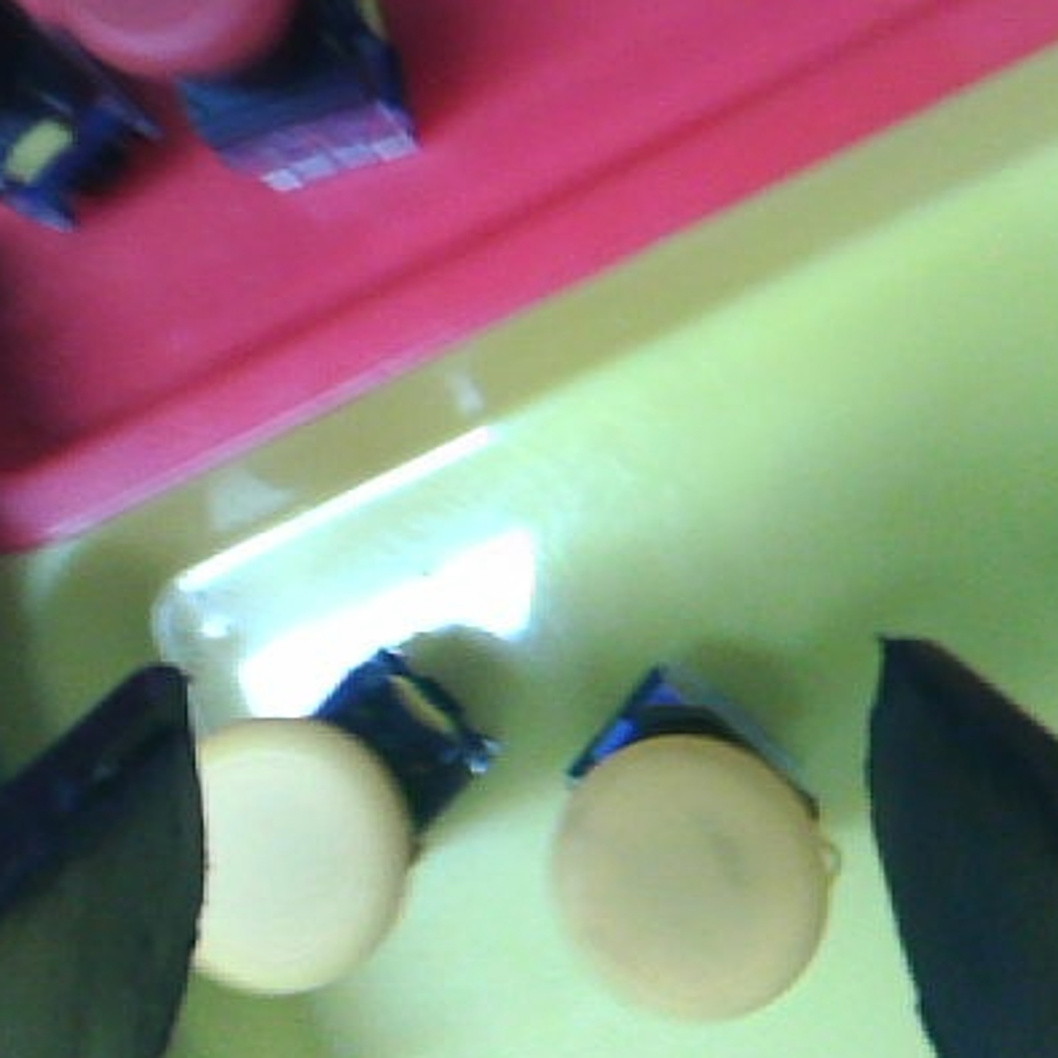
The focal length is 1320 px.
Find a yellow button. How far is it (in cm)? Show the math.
Pixel: (695, 866)
Opposite edges: (560, 833), (822, 920)
Apparent span = sqrt((822 - 560)^2 + (920 - 833)^2) = 276 px
Actual span ≈ 3.7 cm
Depth = focal length * actual span / apparent span = 1320 * 3.7 / 276 = 17.7 cm
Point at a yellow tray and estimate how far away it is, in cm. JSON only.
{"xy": [1021, 387], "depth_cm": 25.3}
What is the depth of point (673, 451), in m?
0.261
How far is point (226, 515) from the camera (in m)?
0.258
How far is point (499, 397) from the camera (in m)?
0.259
